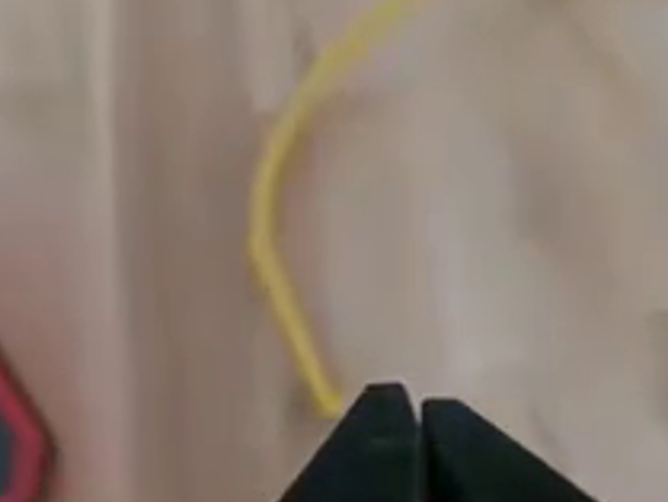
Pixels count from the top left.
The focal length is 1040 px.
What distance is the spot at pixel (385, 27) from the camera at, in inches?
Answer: 11.5
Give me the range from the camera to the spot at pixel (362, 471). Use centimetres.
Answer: 8.3
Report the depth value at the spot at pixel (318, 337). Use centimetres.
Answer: 26.3
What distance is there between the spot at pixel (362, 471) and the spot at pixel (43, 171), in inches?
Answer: 8.4
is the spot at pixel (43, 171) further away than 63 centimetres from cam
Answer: No.
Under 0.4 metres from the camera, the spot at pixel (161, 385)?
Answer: Yes.
